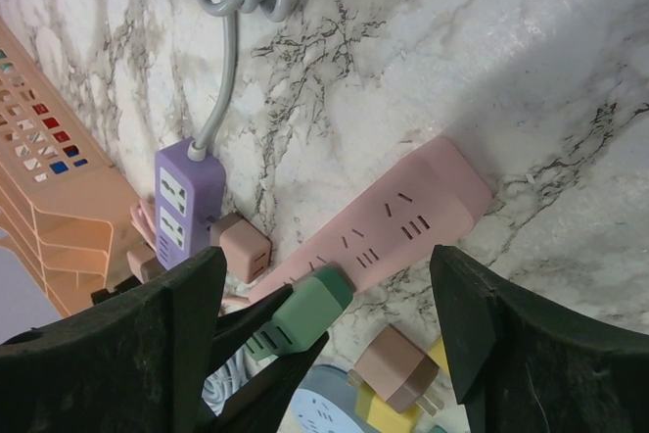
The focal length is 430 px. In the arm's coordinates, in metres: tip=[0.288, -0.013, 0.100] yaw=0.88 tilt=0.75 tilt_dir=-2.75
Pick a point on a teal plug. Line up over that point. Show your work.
Teal plug: pixel (320, 298)
Going straight down, the gripper lands at: (418, 186)
Error right in the image ≈ -0.038 m
Error up in the image ≈ -0.072 m
Image right, in the arm's axes = (cos(yaw), sin(yaw)) = (cos(0.88), sin(0.88)) = (0.637, 0.771)
Image up, in the arm's axes = (-sin(yaw), cos(yaw)) = (-0.771, 0.637)
Move = error right × image right + error up × image up = -0.038 × (0.637, 0.771) + (-0.072) × (-0.771, 0.637) = (0.031, -0.075) m
Goal = tip + move = (0.288, -0.013) + (0.031, -0.075) = (0.319, -0.088) m
Length of the move = √(0.031² + (-0.075)²) = 0.081 m
Already lined up (within 0.02 m)? 0.081 ≥ 0.02, so no
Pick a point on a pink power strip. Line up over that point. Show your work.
Pink power strip: pixel (422, 207)
Going straight down, the gripper lands at: (418, 186)
Error right in the image ≈ 0.003 m
Error up in the image ≈ -0.011 m
Image right, in the arm's axes = (cos(yaw), sin(yaw)) = (cos(0.88), sin(0.88)) = (0.637, 0.771)
Image up, in the arm's axes = (-sin(yaw), cos(yaw)) = (-0.771, 0.637)
Move = error right × image right + error up × image up = 0.003 × (0.637, 0.771) + (-0.011) × (-0.771, 0.637) = (0.010, -0.005) m
Goal = tip + move = (0.288, -0.013) + (0.010, -0.005) = (0.298, -0.018) m
Length of the move = √(0.010² + (-0.005)²) = 0.011 m
Already lined up (within 0.02 m)? 0.011 < 0.02, so yes
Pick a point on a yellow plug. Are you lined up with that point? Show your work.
Yellow plug: pixel (433, 354)
Going straight down, the gripper lands at: (418, 186)
Error right in the image ≈ 0.006 m
Error up in the image ≈ -0.138 m
Image right, in the arm's axes = (cos(yaw), sin(yaw)) = (cos(0.88), sin(0.88)) = (0.637, 0.771)
Image up, in the arm's axes = (-sin(yaw), cos(yaw)) = (-0.771, 0.637)
Move = error right × image right + error up × image up = 0.006 × (0.637, 0.771) + (-0.138) × (-0.771, 0.637) = (0.110, -0.083) m
Goal = tip + move = (0.288, -0.013) + (0.110, -0.083) = (0.398, -0.096) m
Length of the move = √(0.110² + (-0.083)²) = 0.138 m
Lined up (within 0.02 m)? 0.138 ≥ 0.02, so no
